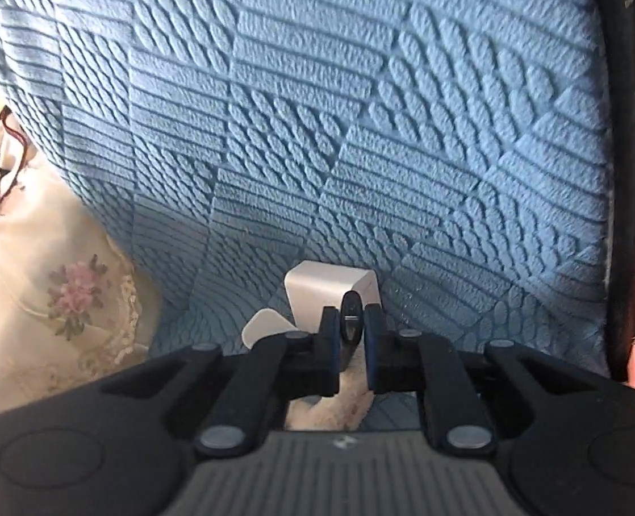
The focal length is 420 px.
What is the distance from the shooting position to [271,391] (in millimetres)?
75

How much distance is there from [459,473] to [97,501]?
0.159 feet

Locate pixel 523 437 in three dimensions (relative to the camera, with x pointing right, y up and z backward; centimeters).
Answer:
(3.1, -2.8, -5.5)

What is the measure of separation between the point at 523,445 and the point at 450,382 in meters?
0.023

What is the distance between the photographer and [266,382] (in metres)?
0.077

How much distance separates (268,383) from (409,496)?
0.037m

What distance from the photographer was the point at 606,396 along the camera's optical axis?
0.060m

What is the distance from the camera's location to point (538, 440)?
53 millimetres

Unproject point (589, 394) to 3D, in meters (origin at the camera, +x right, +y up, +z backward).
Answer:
(0.048, -0.026, -0.061)

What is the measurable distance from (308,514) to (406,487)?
0.53 inches

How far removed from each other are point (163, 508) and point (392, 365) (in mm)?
63

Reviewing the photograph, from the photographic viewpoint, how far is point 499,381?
80 millimetres

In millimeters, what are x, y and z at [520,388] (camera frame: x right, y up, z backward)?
(37, -25, -70)

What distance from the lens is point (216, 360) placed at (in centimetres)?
8.8

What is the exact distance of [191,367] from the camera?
0.083 m

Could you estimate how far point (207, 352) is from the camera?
0.089 m

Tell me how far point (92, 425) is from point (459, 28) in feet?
0.452

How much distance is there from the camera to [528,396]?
66mm
